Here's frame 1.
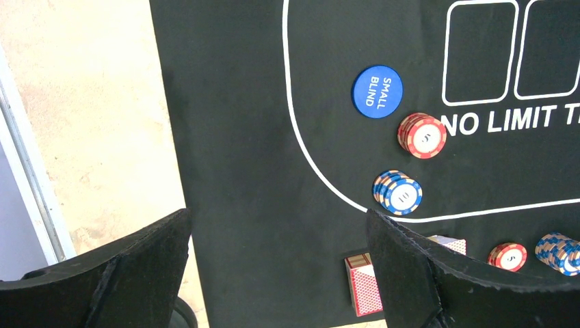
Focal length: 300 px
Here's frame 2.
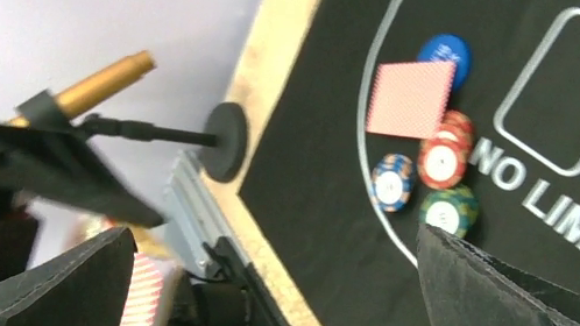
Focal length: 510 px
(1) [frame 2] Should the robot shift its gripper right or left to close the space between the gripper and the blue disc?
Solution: right
